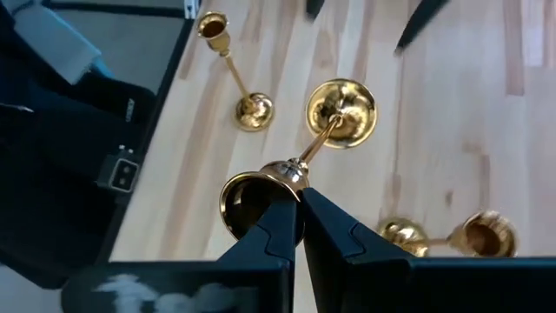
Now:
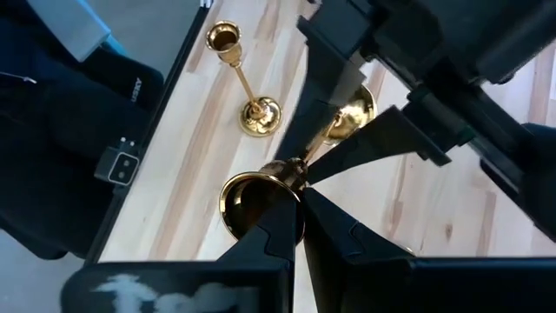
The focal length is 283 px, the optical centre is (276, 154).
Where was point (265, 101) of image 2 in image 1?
[258, 97]
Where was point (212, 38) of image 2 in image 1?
[201, 28]
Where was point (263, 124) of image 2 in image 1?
[257, 118]
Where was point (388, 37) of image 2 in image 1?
moved
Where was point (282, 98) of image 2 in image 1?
[273, 92]
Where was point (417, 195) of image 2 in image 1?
[414, 167]
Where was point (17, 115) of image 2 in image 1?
[14, 144]
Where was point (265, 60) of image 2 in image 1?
[253, 60]
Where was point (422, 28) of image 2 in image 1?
moved
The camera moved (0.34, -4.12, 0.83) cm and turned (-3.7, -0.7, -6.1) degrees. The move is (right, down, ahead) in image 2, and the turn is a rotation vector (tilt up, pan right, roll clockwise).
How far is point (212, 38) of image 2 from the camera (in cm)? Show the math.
In image 1: (201, 28)
Lens distortion: small
With the camera's turn undone = (201, 28) rotated by (3.7, 0.7, 6.1) degrees = (217, -2)
Disparity in y = -2 - 38 = -40 px
Pixels from centre = -2 - 154 = -156 px
Depth = (focal length × move down - pixels from centre × move ahead) / disparity = (283 × (-4.12) - (-156) × 0.83) / (-40) = (-1165.96 - (-129.48)) / (-40) = -1036.48 / (-40) = 25.9 cm
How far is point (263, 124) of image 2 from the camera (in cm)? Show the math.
In image 1: (257, 118)
Lens distortion: small
With the camera's turn undone = (257, 118) rotated by (3.7, 0.7, 6.1) degrees = (265, 98)
Disparity in y = 98 - 124 = -26 px
Pixels from centre = 98 - 154 = -56 px
Depth = (focal length × move down - pixels from centre × move ahead) / disparity = (283 × (-4.12) - (-56) × 0.83) / (-26) = (-1165.96 - (-46.48)) / (-26) = -1119.48 / (-26) = 43.1 cm
